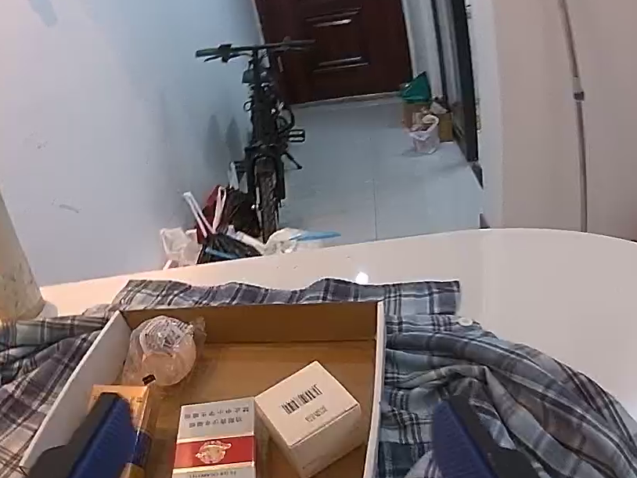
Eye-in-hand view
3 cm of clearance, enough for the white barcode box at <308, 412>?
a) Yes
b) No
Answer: b
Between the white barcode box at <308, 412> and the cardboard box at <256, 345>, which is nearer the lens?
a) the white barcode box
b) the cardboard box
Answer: a
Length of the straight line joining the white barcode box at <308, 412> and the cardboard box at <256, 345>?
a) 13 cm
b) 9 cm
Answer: a
